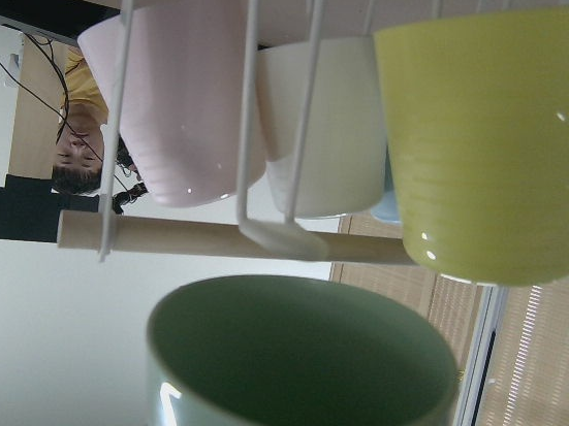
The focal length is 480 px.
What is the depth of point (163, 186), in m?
0.210
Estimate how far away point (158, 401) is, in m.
0.114
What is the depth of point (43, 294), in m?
2.424
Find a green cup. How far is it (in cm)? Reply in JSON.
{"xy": [253, 349], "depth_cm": 16.5}
